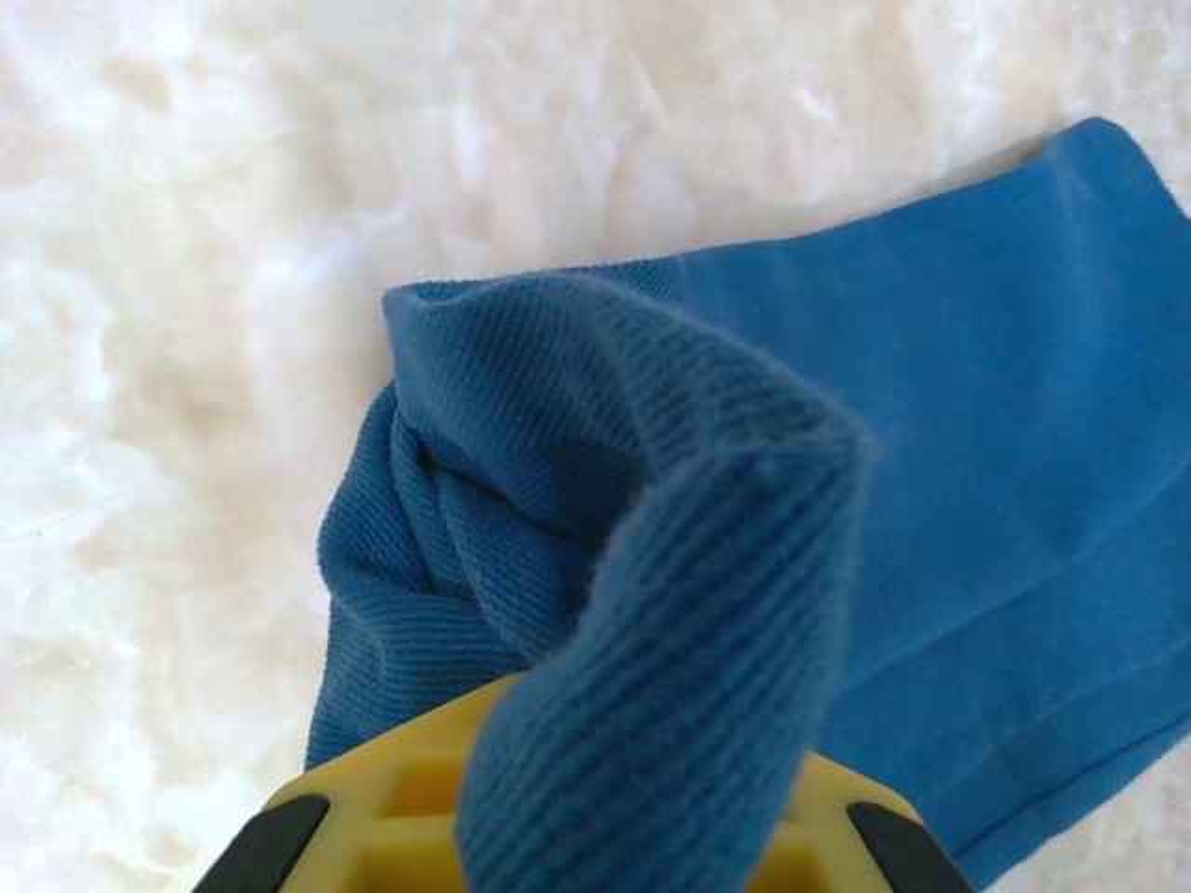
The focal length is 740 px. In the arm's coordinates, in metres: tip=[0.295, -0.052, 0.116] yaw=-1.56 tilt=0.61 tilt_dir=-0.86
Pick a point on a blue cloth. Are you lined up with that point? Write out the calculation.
Blue cloth: pixel (683, 624)
Where the gripper would land, going straight down: (394, 560)
Offset right in the image: about -0.013 m (as if seen from straight overhead; perspective puts the point's pixel right of the landing spot)
Offset up in the image: about 0.025 m (as if seen from straight overhead; perspective puts the point's pixel below the landing spot)
Image right, in the arm's axes = (cos(yaw), sin(yaw)) = (cos(-1.56), sin(-1.56)) = (0.011, -1.000)
Image up, in the arm's axes = (-sin(yaw), cos(yaw)) = (1.000, 0.011)
Move = offset right * image right + offset up * image up = -0.013 * (0.011, -1.000) + 0.025 * (1.000, 0.011) = (0.025, 0.013) m
Target = tip + move = (0.295, -0.052) + (0.025, 0.013) = (0.320, -0.039) m
Distance to move = sqrt(0.025^2 + 0.013^2) = 0.028 m
Lined up (within 0.02 m)? 0.028 >= 0.02, so no
